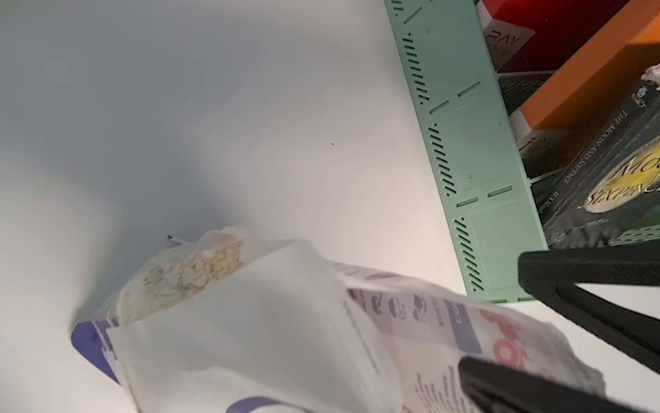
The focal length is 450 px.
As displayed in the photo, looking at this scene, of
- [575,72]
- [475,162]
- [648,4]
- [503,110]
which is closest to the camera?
[648,4]

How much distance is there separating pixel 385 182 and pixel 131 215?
0.179 metres

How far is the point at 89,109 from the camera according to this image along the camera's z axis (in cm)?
27.1

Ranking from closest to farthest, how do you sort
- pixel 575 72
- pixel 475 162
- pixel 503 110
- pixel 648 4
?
pixel 648 4
pixel 575 72
pixel 503 110
pixel 475 162

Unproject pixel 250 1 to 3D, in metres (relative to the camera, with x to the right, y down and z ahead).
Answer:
(-0.056, -0.141, 0.334)

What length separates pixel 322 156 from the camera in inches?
13.32

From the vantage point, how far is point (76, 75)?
271mm

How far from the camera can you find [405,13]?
381 millimetres

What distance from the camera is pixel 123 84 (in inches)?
11.08

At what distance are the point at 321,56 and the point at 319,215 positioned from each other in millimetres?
120

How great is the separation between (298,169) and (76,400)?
0.555 feet

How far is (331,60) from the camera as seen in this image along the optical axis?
0.359 metres

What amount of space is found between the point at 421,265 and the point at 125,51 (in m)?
0.248

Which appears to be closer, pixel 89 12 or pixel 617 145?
pixel 617 145

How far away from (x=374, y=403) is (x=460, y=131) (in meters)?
0.289

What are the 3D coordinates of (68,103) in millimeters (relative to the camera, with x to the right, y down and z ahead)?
(-139, -54, 267)

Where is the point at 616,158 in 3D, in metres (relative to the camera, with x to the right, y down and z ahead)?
(0.182, -0.028, 0.262)

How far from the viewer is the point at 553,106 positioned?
0.292 meters

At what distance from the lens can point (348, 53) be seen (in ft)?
1.210

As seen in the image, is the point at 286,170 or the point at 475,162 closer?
the point at 286,170

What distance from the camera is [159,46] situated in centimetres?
29.6

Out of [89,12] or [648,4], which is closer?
[648,4]

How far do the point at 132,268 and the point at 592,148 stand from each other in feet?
0.909
